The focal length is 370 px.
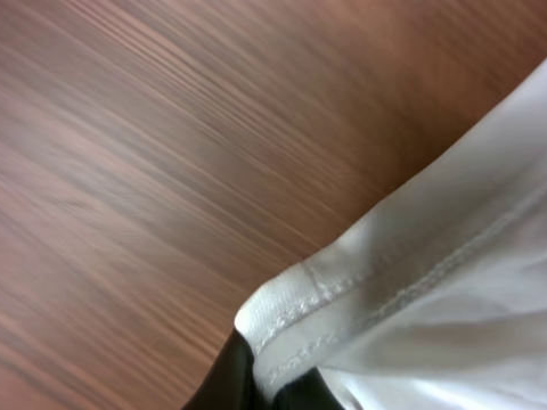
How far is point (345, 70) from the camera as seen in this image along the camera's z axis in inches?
4.45

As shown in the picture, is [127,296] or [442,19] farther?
[127,296]

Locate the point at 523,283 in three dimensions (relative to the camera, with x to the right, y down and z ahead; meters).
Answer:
(0.087, 0.027, 0.129)

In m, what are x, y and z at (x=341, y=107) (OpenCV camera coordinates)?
(0.021, -0.031, 0.118)

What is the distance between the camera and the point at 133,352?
0.579ft

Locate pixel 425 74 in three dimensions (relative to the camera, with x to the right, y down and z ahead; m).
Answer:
(0.045, -0.039, 0.110)

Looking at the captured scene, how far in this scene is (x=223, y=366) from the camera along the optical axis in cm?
6.8

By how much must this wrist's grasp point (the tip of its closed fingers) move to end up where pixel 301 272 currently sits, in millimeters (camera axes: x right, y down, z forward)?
(13, -8, 47)

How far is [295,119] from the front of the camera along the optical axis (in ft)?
0.397

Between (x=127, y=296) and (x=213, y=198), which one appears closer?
(x=213, y=198)

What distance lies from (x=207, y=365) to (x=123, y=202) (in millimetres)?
86

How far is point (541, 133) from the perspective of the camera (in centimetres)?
11.1

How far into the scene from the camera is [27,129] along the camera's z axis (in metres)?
0.137

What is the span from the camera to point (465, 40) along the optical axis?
10.5 centimetres

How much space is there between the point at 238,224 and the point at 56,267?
89 mm

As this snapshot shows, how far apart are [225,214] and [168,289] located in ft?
0.152

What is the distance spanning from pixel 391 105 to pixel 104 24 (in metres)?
0.095

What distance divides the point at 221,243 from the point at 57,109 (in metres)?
0.077

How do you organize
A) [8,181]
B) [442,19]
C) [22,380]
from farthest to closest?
[22,380] > [8,181] > [442,19]

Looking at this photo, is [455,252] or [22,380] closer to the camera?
[455,252]

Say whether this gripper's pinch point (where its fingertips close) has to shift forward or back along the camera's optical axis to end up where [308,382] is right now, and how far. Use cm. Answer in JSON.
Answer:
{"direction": "back", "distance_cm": 3.3}

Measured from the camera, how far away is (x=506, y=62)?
10.6cm

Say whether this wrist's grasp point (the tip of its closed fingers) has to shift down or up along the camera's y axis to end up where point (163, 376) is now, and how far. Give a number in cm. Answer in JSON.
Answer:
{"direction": "down", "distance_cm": 5.0}

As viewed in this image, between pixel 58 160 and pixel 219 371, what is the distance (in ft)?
0.376

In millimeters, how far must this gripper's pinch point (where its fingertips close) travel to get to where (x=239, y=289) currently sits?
58

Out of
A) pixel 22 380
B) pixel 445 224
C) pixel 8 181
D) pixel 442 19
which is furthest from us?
pixel 22 380

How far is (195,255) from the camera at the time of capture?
0.148 meters
